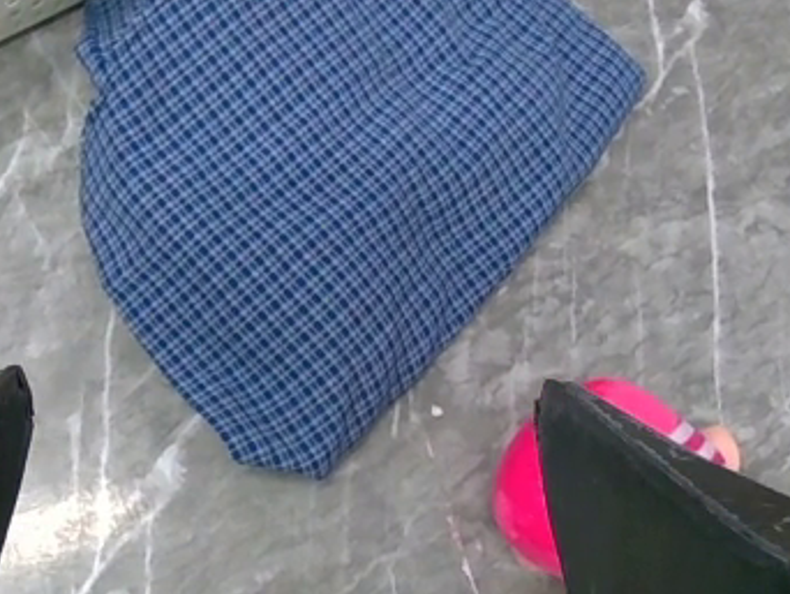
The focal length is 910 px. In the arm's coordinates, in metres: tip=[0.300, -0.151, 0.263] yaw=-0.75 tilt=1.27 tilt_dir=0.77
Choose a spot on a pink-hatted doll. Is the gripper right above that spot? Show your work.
Pink-hatted doll: pixel (523, 521)
Where the gripper would land: (211, 552)
Gap right in the image ≈ 0.119 m
Gap up in the image ≈ 0.011 m
Image right, in the arm's axes = (cos(yaw), sin(yaw)) = (cos(-0.75), sin(-0.75)) = (0.732, -0.682)
Image up, in the arm's axes = (-sin(yaw), cos(yaw)) = (0.682, 0.732)
Move = gap right × image right + gap up × image up = 0.119 × (0.732, -0.682) + 0.011 × (0.682, 0.732) = (0.095, -0.073) m
Goal = tip + move = (0.300, -0.151) + (0.095, -0.073) = (0.395, -0.224) m
Distance to move = √(0.095² + (-0.073)²) = 0.120 m
Lined up (within 0.02 m)? 0.120 ≥ 0.02, so no
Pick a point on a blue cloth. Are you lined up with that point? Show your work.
Blue cloth: pixel (354, 100)
Where the gripper would land: (211, 552)
Gap right in the image ≈ 0.051 m
Gap up in the image ≈ 0.192 m
Image right, in the arm's axes = (cos(yaw), sin(yaw)) = (cos(-0.75), sin(-0.75)) = (0.732, -0.682)
Image up, in the arm's axes = (-sin(yaw), cos(yaw)) = (0.682, 0.732)
Move = gap right × image right + gap up × image up = 0.051 × (0.732, -0.682) + 0.192 × (0.682, 0.732) = (0.168, 0.106) m
Goal = tip + move = (0.300, -0.151) + (0.168, 0.106) = (0.468, -0.045) m
Distance to move = √(0.168² + 0.106²) = 0.199 m
Lined up (within 0.02 m)? 0.199 ≥ 0.02, so no
